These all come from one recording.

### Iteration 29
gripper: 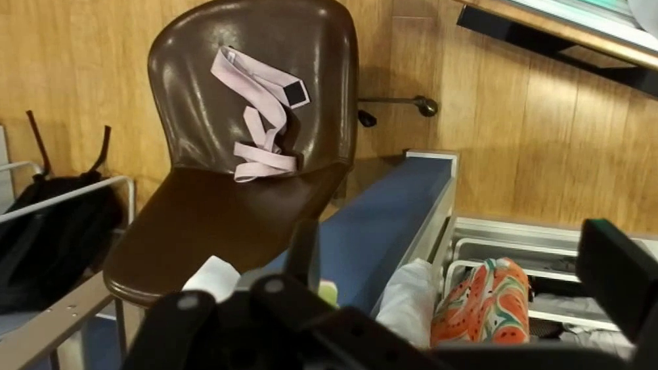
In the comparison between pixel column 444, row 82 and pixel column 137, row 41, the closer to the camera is pixel column 444, row 82.
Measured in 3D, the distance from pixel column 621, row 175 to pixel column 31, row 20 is 6.2 ft.
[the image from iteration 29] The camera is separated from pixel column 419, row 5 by 4.2 ft.
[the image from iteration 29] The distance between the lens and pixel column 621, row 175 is 4.1 ft.

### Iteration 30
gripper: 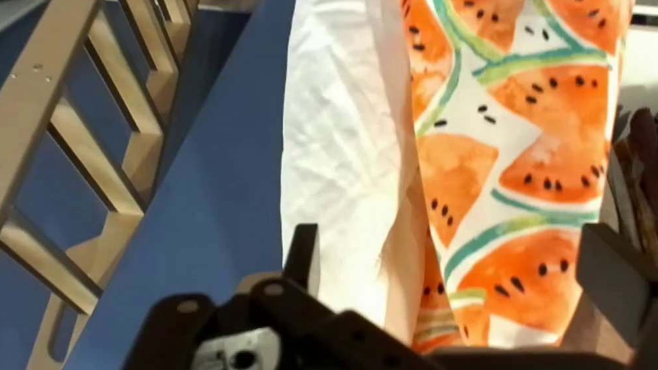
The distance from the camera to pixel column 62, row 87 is 2.7 ft.
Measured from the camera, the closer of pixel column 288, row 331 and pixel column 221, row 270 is pixel column 288, row 331.
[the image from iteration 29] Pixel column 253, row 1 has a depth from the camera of 3.4 ft.
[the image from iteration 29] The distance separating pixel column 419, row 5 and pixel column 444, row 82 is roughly 0.7 ft.
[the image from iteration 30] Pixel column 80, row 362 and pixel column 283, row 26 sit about 1.0 ft from each other.
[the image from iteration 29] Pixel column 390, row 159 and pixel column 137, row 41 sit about 2.9 ft from each other.
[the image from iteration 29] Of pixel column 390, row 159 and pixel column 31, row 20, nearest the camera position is pixel column 390, row 159.
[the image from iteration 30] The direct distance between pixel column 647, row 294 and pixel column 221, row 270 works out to 0.8 ft.
